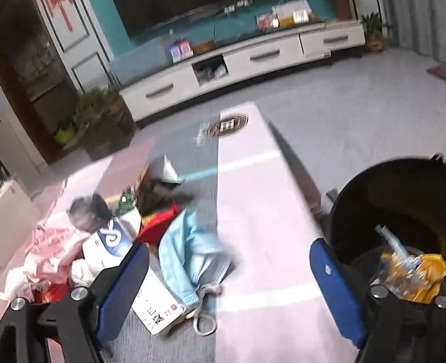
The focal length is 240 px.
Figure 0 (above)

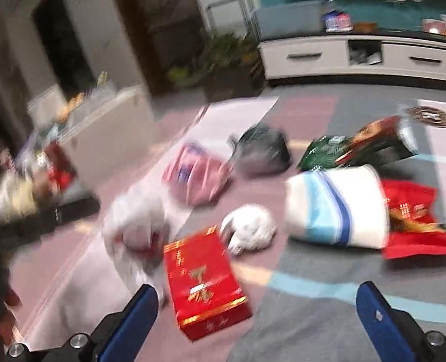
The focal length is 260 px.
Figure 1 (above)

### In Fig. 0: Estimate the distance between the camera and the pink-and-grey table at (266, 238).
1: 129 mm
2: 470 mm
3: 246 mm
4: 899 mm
3: 246 mm

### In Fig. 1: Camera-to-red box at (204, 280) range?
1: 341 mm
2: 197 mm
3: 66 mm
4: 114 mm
2: 197 mm

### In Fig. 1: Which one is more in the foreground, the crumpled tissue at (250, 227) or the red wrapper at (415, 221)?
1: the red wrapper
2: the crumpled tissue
1: the red wrapper

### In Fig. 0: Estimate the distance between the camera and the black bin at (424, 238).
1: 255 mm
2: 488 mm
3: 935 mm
1: 255 mm

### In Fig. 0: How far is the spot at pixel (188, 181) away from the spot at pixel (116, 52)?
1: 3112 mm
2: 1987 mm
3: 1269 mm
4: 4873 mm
2: 1987 mm

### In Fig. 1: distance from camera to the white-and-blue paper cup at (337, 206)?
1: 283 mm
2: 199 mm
2: 199 mm

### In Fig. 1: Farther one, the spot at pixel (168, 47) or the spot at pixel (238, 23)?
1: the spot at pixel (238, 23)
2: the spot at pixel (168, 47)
2: the spot at pixel (168, 47)

